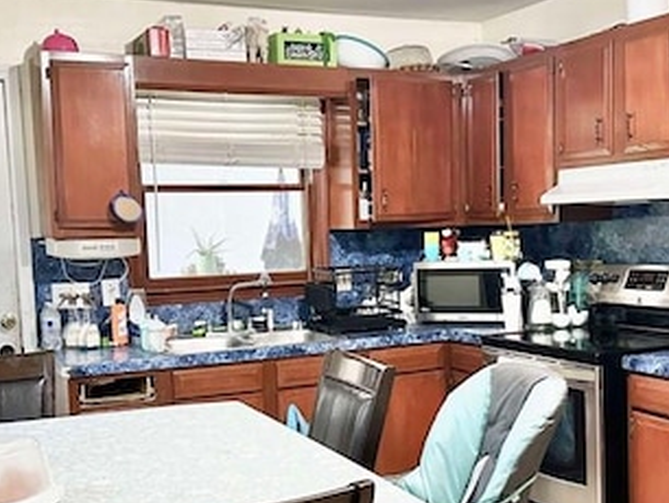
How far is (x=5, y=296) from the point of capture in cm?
439

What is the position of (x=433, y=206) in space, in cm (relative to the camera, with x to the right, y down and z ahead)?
(52, -23, 480)

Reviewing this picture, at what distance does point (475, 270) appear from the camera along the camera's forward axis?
4.42m

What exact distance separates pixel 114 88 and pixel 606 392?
8.14 feet

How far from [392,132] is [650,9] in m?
1.36

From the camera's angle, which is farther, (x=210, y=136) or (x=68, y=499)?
(x=210, y=136)

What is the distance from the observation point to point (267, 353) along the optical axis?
4.05m

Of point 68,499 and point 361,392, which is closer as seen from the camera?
point 68,499

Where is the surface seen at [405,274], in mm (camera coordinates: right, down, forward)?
(392, 129, 5048)

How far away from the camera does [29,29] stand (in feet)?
14.5

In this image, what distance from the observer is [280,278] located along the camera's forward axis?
4.86 m

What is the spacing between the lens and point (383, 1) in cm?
472

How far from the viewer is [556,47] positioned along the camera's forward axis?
4246mm

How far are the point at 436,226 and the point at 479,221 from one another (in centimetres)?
25

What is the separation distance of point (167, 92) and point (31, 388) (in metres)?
1.96

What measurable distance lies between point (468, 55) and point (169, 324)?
2023 millimetres

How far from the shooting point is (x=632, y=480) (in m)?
3.39

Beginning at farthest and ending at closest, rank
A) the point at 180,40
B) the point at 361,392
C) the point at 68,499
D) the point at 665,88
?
the point at 180,40
the point at 665,88
the point at 361,392
the point at 68,499

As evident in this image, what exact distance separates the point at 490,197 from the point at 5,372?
260 centimetres

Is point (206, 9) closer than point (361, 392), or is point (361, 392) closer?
point (361, 392)

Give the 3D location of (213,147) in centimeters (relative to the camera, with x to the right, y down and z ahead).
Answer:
(-60, -51, 467)

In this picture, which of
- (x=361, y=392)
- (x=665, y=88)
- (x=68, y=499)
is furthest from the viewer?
(x=665, y=88)

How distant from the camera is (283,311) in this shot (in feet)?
15.8
